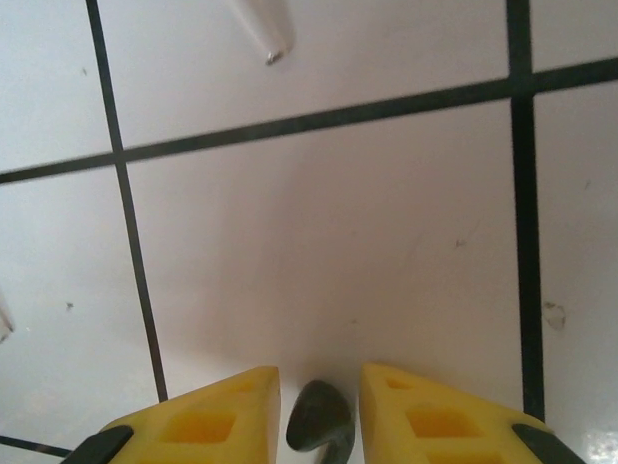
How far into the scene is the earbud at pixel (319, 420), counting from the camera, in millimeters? 89mm
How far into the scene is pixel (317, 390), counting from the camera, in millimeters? 95mm
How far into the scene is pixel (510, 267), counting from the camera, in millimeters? 78mm
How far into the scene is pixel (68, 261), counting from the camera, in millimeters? 125mm
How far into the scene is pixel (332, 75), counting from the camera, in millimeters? 85mm
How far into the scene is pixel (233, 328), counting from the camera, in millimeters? 105mm
